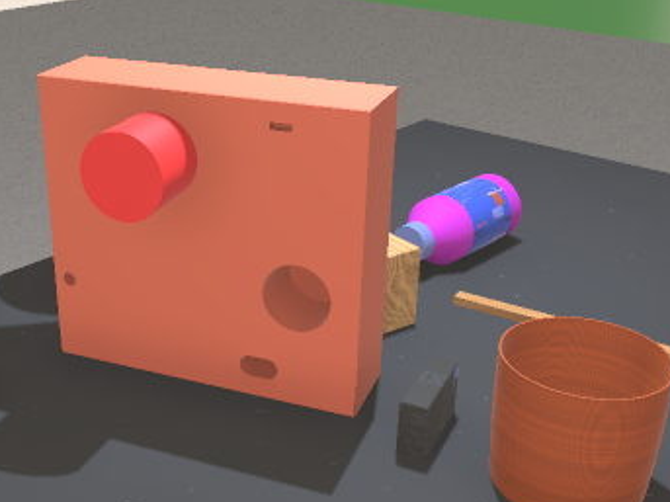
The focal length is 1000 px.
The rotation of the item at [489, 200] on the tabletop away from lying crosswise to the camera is 50°.
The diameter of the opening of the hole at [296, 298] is 4.2 cm.
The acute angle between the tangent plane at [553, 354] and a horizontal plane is 89°.
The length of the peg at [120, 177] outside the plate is 4.2 cm.
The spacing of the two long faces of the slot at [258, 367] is 1.4 cm.
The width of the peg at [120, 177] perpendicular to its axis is 5.2 cm.
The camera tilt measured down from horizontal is 23°.
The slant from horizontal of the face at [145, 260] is 90°.
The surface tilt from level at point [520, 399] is 90°.
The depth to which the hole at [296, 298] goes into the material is 4.4 cm.
